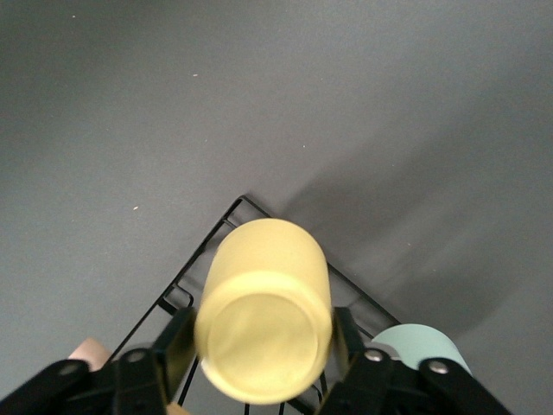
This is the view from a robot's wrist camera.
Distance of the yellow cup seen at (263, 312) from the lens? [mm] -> 136 mm
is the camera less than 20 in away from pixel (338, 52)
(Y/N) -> Y
